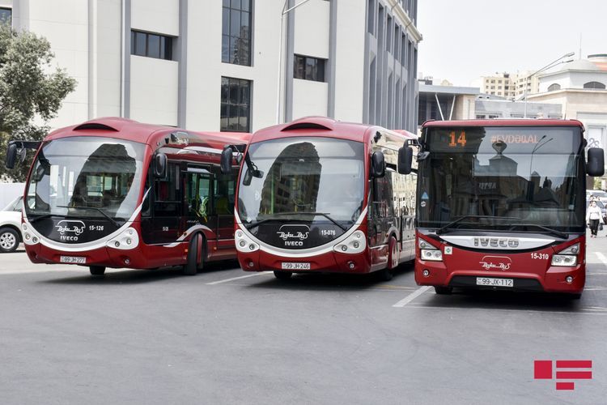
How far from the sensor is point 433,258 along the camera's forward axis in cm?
1297

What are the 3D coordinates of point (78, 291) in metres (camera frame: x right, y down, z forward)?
(-3.64, 1.43, 14.62)

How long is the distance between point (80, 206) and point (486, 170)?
7.16 meters

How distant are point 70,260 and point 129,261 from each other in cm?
103

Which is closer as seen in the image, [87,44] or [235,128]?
[87,44]

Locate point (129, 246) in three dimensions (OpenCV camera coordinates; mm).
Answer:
(-3027, 765, 15711)

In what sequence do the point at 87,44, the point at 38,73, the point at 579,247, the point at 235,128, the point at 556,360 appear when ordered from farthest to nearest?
the point at 235,128, the point at 87,44, the point at 38,73, the point at 579,247, the point at 556,360

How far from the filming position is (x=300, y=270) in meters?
15.0

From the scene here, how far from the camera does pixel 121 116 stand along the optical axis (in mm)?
35438

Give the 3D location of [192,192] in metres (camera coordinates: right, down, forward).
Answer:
(-2.22, -0.20, 18.08)

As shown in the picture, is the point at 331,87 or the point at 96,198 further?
the point at 331,87

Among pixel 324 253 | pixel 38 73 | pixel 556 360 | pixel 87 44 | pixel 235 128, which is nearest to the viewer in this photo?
pixel 556 360

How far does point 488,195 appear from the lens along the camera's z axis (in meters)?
12.8

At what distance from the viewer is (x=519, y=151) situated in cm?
1277

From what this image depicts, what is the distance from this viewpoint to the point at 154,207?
1638cm

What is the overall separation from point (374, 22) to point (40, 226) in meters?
41.0

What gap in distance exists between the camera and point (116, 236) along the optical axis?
15.7 meters

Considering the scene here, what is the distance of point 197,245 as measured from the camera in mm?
18203

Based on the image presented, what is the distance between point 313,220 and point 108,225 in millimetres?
3628

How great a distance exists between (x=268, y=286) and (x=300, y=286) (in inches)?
22.8

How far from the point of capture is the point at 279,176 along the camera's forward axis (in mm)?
15508

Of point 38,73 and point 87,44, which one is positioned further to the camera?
point 87,44

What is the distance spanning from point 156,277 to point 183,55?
2250cm
